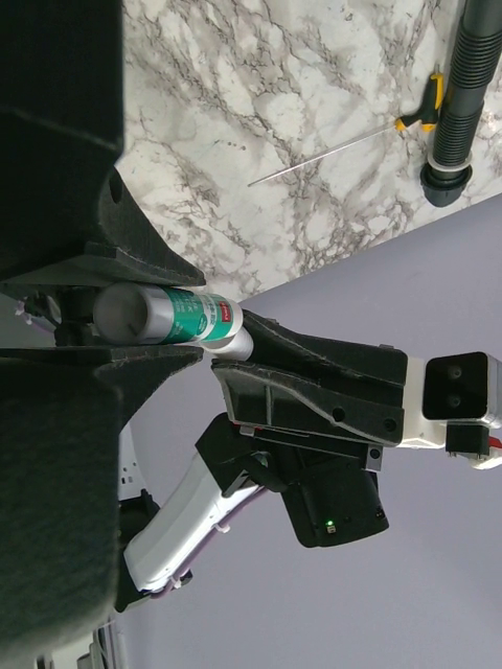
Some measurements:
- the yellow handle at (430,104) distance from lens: 49.7 cm
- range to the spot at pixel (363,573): 67.5 cm
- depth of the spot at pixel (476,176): 68.4 cm
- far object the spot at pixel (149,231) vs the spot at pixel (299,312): The spot at pixel (299,312)
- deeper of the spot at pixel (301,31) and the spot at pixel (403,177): The spot at pixel (403,177)
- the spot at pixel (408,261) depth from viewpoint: 80.9 cm
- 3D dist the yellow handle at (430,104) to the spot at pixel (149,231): 54.2 cm
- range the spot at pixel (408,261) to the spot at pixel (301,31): 51.9 cm
